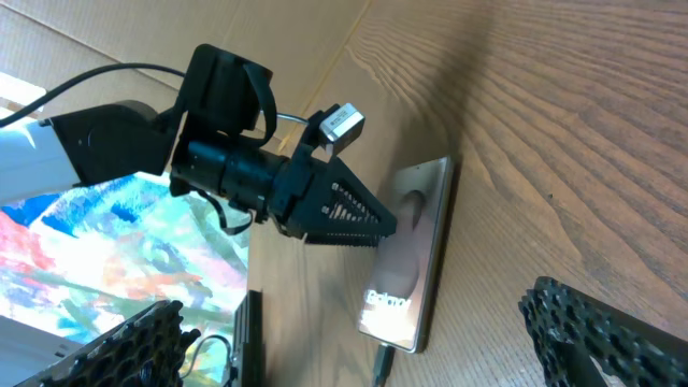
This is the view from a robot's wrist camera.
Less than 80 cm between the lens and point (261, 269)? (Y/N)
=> Y
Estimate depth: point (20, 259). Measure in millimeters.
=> 925 mm
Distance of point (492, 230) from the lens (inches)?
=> 9.5 in
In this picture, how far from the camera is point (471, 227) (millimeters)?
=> 261 mm
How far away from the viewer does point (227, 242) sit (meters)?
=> 1.000 m
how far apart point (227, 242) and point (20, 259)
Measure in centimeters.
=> 53.7 cm
